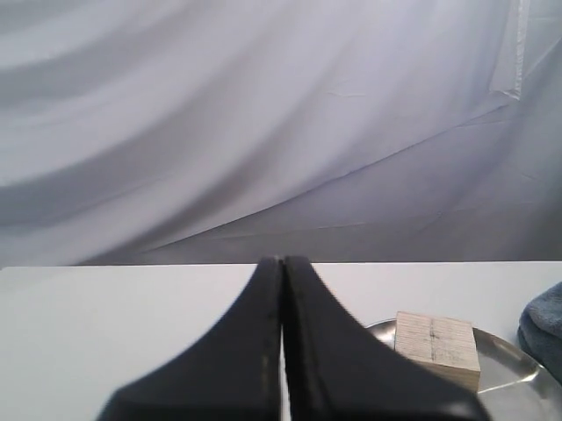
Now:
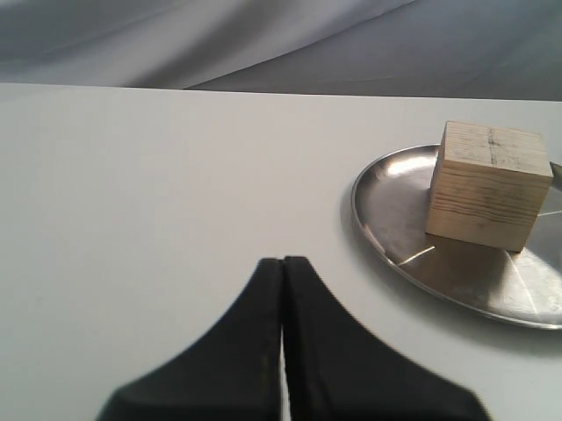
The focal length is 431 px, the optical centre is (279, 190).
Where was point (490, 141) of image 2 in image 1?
[431, 334]
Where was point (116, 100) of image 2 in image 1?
[118, 281]
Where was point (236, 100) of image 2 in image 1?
[224, 274]
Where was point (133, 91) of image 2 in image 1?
[133, 270]
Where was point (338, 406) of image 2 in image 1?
on the gripper
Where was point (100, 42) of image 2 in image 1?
[100, 207]
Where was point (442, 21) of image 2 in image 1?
[397, 177]
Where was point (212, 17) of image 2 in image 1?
[201, 182]
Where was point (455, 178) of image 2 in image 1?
hidden
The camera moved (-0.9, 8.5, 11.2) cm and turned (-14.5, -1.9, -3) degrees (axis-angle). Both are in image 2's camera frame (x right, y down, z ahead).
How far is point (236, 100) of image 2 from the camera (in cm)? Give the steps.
In image 1: (224, 274)
Lens distortion: small
Corrected for the turn = (224, 274) rotated by (14.5, 1.9, 3) degrees = (238, 161)
Disparity in y = 161 − 100 = 61 px
Pixels from centre = 161 − 190 = -29 px
Depth = (focal length × move down − pixels from centre × move ahead) / disparity = (431 × 8.5 − (-29) × 11.2) / 61 = (3663.5 − (-324.8)) / 61 = 3988.3 / 61 = 65.4 cm
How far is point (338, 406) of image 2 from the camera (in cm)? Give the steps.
In image 1: it moves with the camera, so can't triangulate
Estimated depth ≈ 5.1 cm
